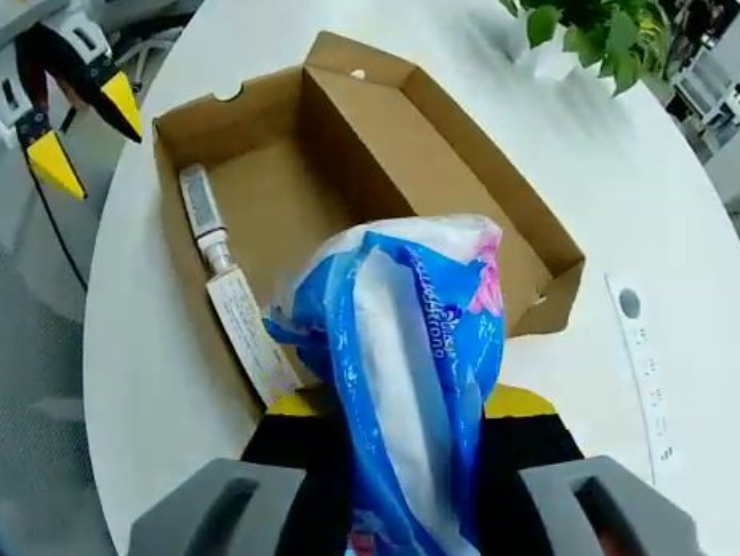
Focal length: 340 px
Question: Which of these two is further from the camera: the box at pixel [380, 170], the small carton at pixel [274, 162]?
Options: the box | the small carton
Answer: the small carton

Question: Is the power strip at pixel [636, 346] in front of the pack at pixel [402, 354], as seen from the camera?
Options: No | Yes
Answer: No

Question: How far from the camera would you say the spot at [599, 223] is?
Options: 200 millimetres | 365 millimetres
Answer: 365 millimetres

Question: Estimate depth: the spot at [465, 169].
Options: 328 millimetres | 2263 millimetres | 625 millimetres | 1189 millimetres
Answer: 328 millimetres

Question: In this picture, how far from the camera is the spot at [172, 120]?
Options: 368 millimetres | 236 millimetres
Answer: 236 millimetres

